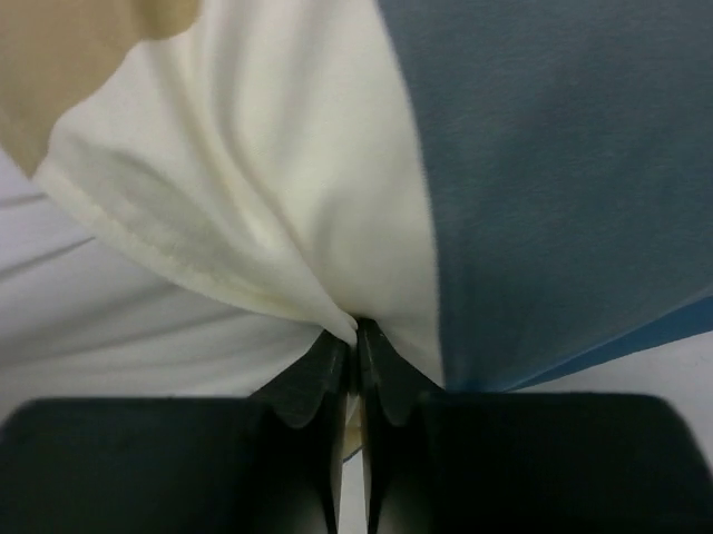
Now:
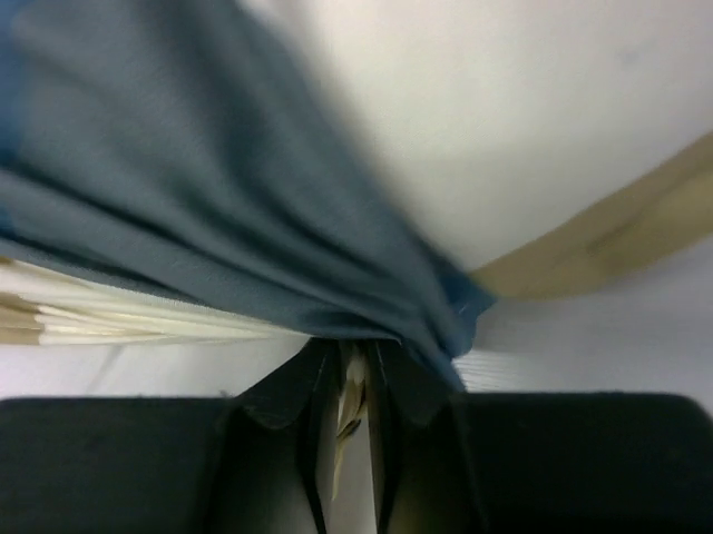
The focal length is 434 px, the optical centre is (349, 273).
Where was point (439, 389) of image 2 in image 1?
on the gripper
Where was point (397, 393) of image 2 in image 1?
on the gripper
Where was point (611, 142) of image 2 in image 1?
out of view
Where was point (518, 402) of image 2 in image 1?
on the gripper
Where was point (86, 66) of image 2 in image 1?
out of view
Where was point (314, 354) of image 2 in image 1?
on the gripper
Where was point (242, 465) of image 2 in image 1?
on the gripper
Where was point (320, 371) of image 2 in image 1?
on the gripper
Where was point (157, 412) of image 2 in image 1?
on the gripper
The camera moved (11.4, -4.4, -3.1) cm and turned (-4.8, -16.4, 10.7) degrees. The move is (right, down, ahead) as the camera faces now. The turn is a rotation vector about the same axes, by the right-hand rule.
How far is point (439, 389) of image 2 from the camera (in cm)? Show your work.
In image 1: it moves with the camera, so can't triangulate
Estimated depth ~ 8.2 cm
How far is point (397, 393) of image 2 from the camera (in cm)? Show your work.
In image 1: it moves with the camera, so can't triangulate
Estimated depth ~ 8.0 cm
